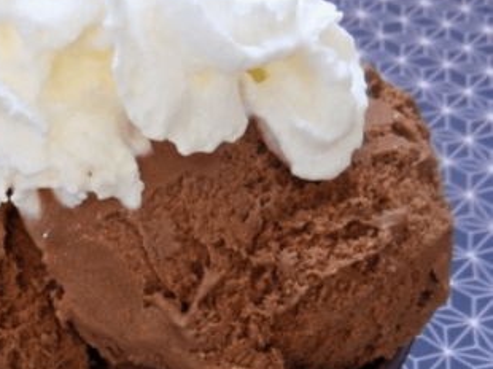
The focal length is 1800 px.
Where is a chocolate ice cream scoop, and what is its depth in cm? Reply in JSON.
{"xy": [258, 271], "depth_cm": 27.6}
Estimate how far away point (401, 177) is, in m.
0.286
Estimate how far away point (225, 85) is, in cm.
26.6
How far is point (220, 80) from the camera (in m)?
0.266
